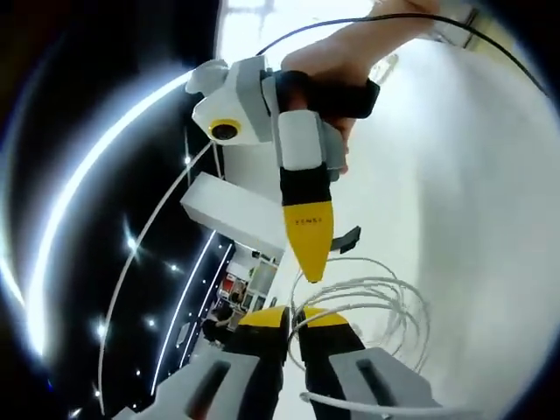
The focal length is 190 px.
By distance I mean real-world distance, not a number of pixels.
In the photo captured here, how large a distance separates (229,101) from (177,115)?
2.730 meters

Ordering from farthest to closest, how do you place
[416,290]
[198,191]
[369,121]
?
[198,191], [369,121], [416,290]

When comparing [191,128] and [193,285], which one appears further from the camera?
[193,285]

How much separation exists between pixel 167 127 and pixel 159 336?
4.694 metres

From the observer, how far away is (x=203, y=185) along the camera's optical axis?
2876 millimetres

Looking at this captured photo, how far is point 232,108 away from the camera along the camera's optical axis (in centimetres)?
11.5

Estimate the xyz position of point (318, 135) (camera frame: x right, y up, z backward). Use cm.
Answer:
(1.5, 4.5, -8.9)

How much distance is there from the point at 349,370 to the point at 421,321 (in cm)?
7.0

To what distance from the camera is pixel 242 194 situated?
293.2 centimetres

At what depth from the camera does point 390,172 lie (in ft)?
0.686

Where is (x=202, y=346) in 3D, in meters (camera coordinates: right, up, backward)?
(-2.771, -4.009, -4.447)

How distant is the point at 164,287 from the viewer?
3224 millimetres

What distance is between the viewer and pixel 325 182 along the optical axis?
3.75 inches

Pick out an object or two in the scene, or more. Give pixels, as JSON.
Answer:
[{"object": "thin black cable", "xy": [500, 47]}, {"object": "white table", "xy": [472, 192]}]

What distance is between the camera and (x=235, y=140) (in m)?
0.150

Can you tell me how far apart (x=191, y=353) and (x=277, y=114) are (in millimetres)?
6848

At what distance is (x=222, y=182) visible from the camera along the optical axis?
9.732ft
